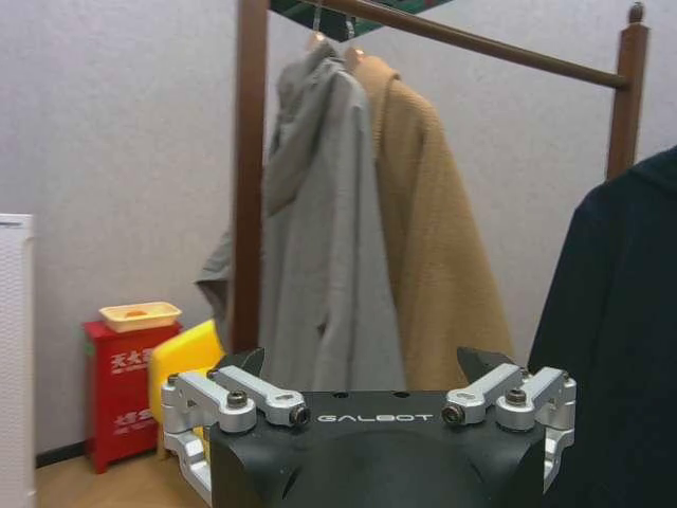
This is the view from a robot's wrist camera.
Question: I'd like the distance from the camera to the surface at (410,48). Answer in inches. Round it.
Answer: 85 in.

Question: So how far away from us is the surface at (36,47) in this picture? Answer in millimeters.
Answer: 1542 mm.

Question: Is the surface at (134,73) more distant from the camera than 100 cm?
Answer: Yes.

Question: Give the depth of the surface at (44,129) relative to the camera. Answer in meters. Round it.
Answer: 1.59 m.

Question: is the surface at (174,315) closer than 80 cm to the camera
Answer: No.

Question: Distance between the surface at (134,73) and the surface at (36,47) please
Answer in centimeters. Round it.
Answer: 34 cm.

